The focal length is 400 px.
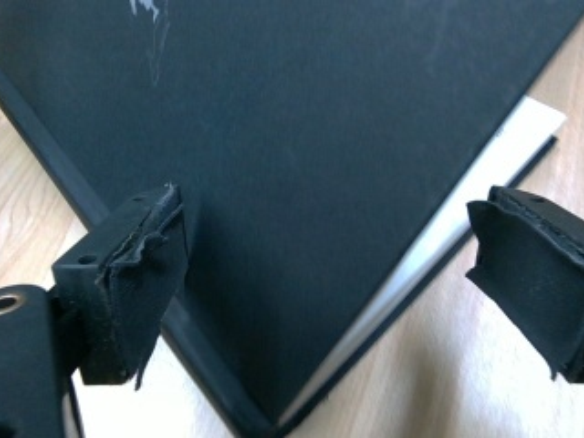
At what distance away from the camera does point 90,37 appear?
14.9cm

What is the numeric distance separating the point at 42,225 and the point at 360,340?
0.473 feet

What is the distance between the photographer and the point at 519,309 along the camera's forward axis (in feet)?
0.25

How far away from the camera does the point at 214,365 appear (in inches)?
4.24

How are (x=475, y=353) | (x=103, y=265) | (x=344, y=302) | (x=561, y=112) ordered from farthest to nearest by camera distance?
(x=561, y=112) → (x=475, y=353) → (x=344, y=302) → (x=103, y=265)

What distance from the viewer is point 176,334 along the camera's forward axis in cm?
11.2

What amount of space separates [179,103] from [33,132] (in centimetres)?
8.8

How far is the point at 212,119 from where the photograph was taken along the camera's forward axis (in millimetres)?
112

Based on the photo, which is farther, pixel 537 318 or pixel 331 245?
pixel 331 245

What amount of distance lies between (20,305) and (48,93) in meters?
0.14

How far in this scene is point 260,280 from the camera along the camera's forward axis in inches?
4.01

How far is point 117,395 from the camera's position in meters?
0.13

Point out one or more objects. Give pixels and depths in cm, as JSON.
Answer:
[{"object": "black cover", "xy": [312, 165], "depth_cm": 9.5}]

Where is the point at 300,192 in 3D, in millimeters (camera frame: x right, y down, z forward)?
(2, -6, 97)

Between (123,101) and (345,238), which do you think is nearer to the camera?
(345,238)

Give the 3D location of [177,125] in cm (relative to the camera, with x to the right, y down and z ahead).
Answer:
(-3.4, -2.8, 12.0)

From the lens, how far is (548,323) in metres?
0.07

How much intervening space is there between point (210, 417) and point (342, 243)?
7.7cm
